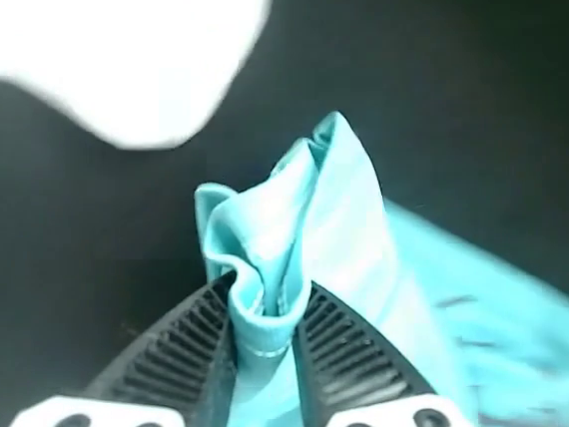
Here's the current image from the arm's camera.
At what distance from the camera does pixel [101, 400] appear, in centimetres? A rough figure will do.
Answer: 8 centimetres
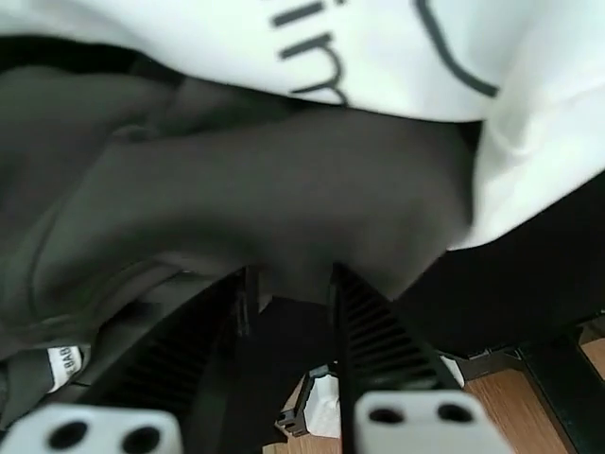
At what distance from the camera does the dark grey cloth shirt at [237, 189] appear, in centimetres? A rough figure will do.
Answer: 13 centimetres
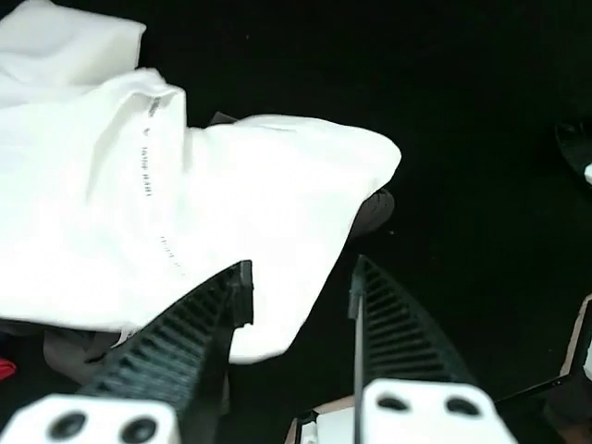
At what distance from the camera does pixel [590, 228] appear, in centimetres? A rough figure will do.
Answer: 29 centimetres
